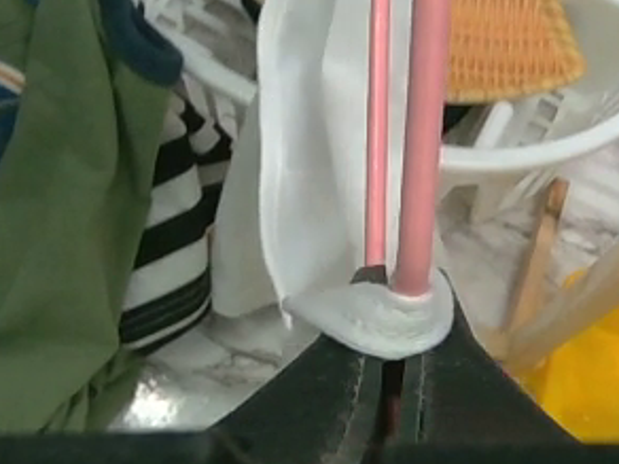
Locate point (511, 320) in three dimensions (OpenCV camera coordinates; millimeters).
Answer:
(131, 58, 531)

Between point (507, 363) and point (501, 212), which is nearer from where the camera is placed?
point (507, 363)

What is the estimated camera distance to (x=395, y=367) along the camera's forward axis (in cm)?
10.0

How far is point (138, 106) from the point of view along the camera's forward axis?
1.376 feet

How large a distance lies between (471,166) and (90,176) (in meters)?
0.191

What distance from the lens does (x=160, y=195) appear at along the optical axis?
1.563 ft

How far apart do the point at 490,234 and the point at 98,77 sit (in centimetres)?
28.6

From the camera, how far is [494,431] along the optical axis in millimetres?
78

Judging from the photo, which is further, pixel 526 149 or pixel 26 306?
pixel 26 306

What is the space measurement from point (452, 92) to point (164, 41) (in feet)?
0.618

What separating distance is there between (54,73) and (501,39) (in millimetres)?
287

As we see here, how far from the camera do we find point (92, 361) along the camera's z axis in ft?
1.560

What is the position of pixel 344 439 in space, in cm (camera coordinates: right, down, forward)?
(0.3, 1.9, 7.9)

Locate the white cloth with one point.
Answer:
(310, 90)

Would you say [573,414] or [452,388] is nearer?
[452,388]

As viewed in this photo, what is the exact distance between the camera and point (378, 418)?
8.5 centimetres

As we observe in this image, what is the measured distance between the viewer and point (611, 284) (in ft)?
1.101

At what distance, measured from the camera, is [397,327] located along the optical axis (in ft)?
0.368
